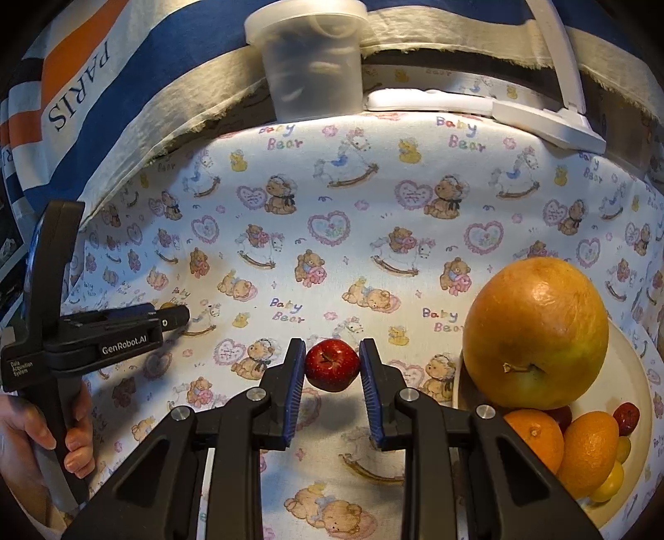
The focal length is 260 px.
Operator: How broad is the small red apple?
Robot: 2.5 cm.
Operator: Identify the one closer to the camera: the bear-print cloth or the large yellow-orange fruit.
Robot: The large yellow-orange fruit.
Operator: In three-dimensional space, how far apart are the small red apple at pixel column 332, row 364 and the large yellow-orange fruit at pixel column 535, row 332?
Robot: 9.0 cm.
